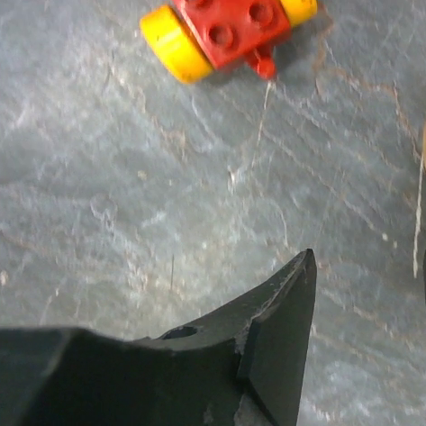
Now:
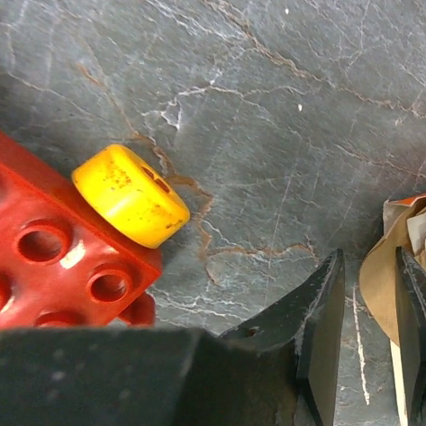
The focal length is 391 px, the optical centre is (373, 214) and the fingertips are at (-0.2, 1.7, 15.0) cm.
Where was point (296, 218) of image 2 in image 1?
[389, 63]
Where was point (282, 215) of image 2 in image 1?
[379, 56]
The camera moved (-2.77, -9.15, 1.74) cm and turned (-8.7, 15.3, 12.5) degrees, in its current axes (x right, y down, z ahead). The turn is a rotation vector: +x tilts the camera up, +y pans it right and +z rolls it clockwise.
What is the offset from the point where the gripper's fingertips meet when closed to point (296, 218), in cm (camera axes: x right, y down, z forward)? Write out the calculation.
In image 1: (389, 63)
Lens distortion: small
With the camera's turn undone = (389, 63) rotated by (8.7, -15.3, -12.5) degrees = (236, -5)
Shift in y = -5 − 218 = -223 px
Pixels from centre = -5 − 214 = -219 px
Depth = (focal length × move down − pixels from centre × move ahead) ÷ shift = (391 × (-9.15) − (-219) × 1.74) ÷ (-223) = (-3577.65 − (-381.06)) ÷ (-223) = -3196.59 ÷ (-223) = 14.3 cm
Right of the camera = (x − centre x) × depth ÷ focal length = (296 − 373) × 14.3 ÷ 391 = -2.8 cm
Down from the camera = (y − centre y) × depth ÷ focal length = (218 − 214) × 14.3 ÷ 391 = 0.1 cm
From the fingertips = (right, down, depth) − fingertips = (-2.8, 0.1, 14.3) − (-0.2, 1.7, 15.0) = (-2.6, -1.6, -0.7) cm
Would closing now pinch that exact spot? maybe
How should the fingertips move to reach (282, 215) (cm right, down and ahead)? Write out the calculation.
In image 1: (379, 56)
Lens distortion: small
With the camera's turn undone = (379, 56) rotated by (8.7, -15.3, -12.5) degrees = (223, -13)
Shift in y = -13 − 215 = -228 px
Pixels from centre = -13 − 214 = -227 px
Depth = (focal length × move down − pixels from centre × move ahead) ÷ shift = (391 × (-9.15) − (-227) × 1.74) ÷ (-228) = (-3577.65 − (-394.98)) ÷ (-228) = -3182.67 ÷ (-228) = 14.0 cm
Right of the camera = (x − centre x) × depth ÷ focal length = (282 − 373) × 14.0 ÷ 391 = -3.3 cm
Down from the camera = (y − centre y) × depth ÷ focal length = (215 − 214) × 14.0 ÷ 391 = 0.0 cm
From the fingertips = (right, down, depth) − fingertips = (-3.3, 0.0, 14.0) − (-0.2, 1.7, 15.0) = (-3.1, -1.7, -1.0) cm
Would closing now pinch that exact spot? no
